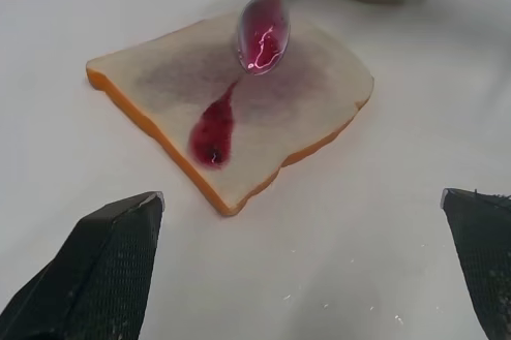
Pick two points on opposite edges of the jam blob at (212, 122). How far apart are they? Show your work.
Actual size ≈ 1.6 cm
Edges: (197, 121), (232, 124)
Size in pixels = √((232 − 197)² + (124 − 121)²) = 35 px
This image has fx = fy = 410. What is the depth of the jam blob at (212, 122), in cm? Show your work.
Depth = focal length × actual size / size in pixels = 410 × 1.6 / 35 = 18.7 cm
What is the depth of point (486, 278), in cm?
8.3
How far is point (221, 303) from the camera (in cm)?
15.3
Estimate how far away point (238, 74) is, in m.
0.22
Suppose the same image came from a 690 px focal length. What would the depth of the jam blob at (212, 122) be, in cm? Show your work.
Depth = focal length × actual size / size in pixels = 690 × 1.6 / 35 = 31.5 cm
